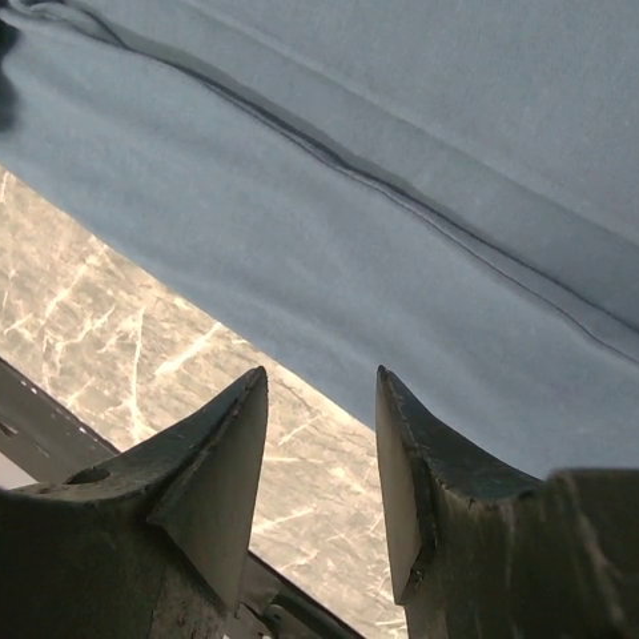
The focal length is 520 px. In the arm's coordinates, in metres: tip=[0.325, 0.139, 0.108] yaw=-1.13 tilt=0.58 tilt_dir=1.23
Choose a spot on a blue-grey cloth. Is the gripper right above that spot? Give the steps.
Blue-grey cloth: at (482, 199)
Spot straight below the gripper: (421, 267)
Offset right in the image ≈ 0.022 m
Offset up in the image ≈ 0.033 m
Image right, in the arm's axes = (cos(yaw), sin(yaw)) = (cos(-1.13), sin(-1.13)) = (0.427, -0.904)
Image up, in the arm's axes = (-sin(yaw), cos(yaw)) = (0.904, 0.427)
Move = offset right · image right + offset up · image up = 0.022 · (0.427, -0.904) + 0.033 · (0.904, 0.427) = (0.039, -0.006) m
Goal = tip + move = (0.325, 0.139) + (0.039, -0.006) = (0.364, 0.133) m
Length of the move = √(0.039² + (-0.006)²) = 0.039 m
Lined up (within 0.02 m)? 0.039 ≥ 0.02, so no
